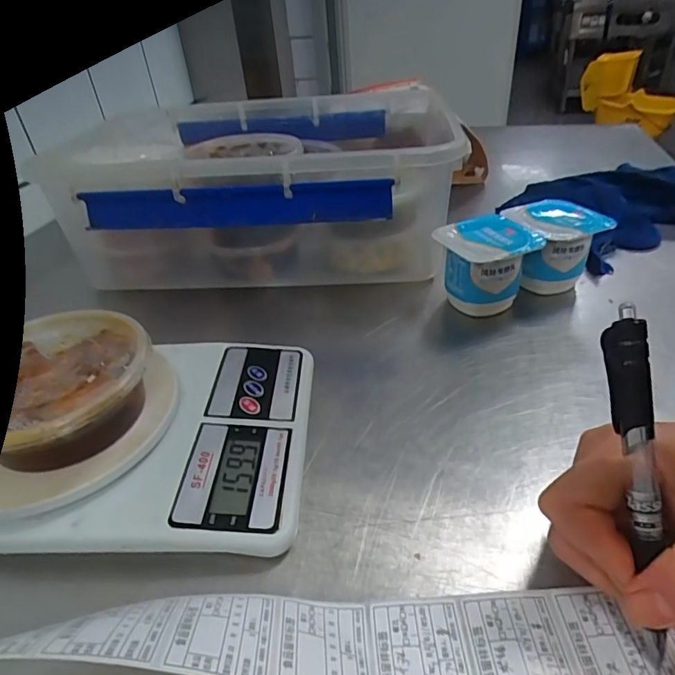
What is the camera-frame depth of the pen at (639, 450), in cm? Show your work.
Edges: (623, 304), (657, 674)
Physical size across the line of sight ≈ 14.2 cm
Apparent size = √((657 − 623)² + (674 − 304)²) = 372 px
Focal length ≈ 480 px
Distance from the camera = focal length × physical size / apparent size = 480 × 14.2 / 372 = 18.3 cm
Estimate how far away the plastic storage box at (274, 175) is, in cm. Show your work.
Edges: (26, 178), (467, 137)
Physical size across the line of sight ≈ 47.9 cm
Apparent size = √((467 − 26)² + (178 − 137)²) = 443 px
Distance from the camera = focal length × physical size / apparent size = 480 × 47.9 / 443 = 51.9 cm
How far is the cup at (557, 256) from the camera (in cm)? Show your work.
Edges: (504, 216), (610, 217)
Physical size across the line of sight ≈ 9.2 cm
Apparent size = √((610 − 504)² + (217 − 216)²) = 106 px
Distance from the camera = focal length × physical size / apparent size = 480 × 9.2 / 106 = 41.7 cm
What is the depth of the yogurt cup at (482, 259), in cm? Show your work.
Edges: (432, 237), (544, 237)
Physical size across the line of sight ≈ 9.2 cm
Apparent size = 544 − 432 = 112 px
Distance from the camera = focal length × physical size / apparent size = 480 × 9.2 / 112 = 39.4 cm
